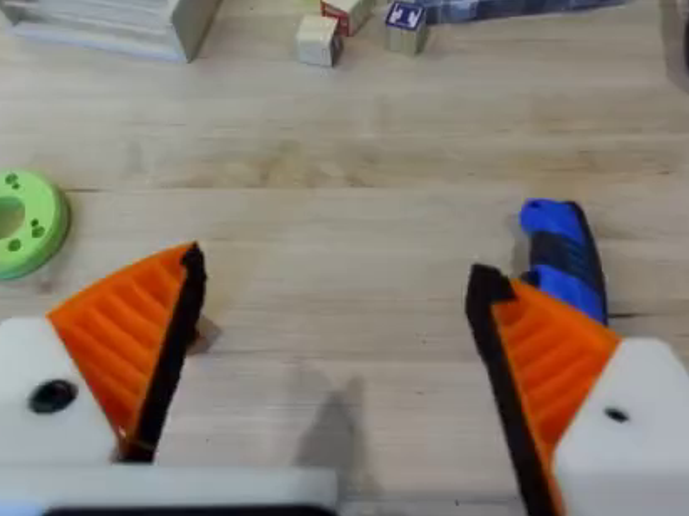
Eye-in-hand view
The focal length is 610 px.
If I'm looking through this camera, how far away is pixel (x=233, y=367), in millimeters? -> 426 mm.
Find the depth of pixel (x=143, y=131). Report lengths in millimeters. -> 509 mm.
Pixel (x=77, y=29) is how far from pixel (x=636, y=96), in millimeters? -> 490 mm.
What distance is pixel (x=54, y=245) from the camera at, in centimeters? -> 46.3 cm.
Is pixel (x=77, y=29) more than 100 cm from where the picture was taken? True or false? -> False.
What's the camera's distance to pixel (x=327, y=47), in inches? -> 19.8 in.
